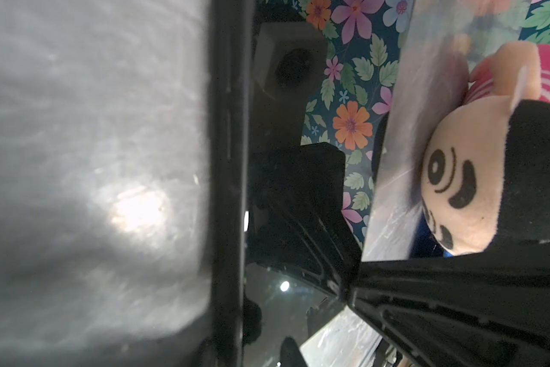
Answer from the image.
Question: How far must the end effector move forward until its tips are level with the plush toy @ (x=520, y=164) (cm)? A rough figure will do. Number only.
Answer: 9

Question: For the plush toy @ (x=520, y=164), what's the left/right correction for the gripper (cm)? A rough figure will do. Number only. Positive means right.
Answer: +15

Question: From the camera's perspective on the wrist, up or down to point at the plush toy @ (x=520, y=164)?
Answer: up

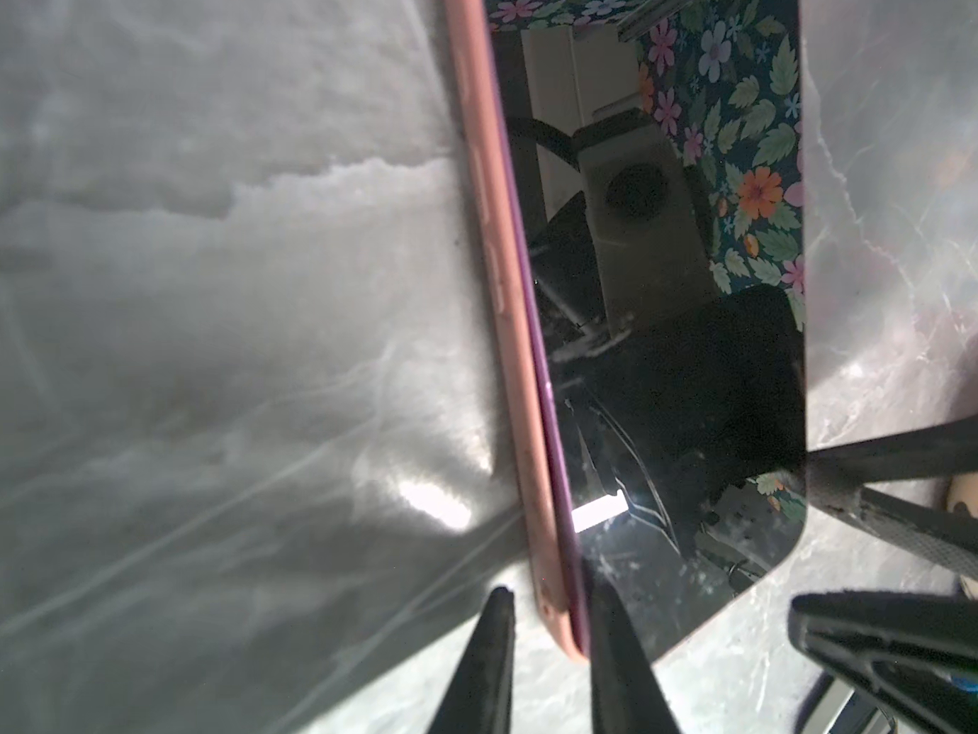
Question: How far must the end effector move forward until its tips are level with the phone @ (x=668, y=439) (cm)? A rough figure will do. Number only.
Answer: 3

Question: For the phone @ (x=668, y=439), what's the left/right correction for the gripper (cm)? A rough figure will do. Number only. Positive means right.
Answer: +3

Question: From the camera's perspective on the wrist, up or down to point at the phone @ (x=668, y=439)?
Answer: up

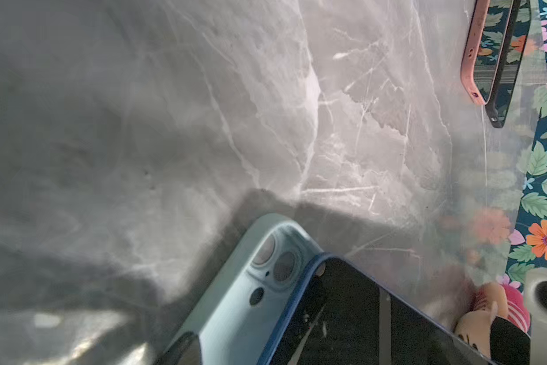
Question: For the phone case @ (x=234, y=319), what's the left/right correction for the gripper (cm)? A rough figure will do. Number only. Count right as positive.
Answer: -3

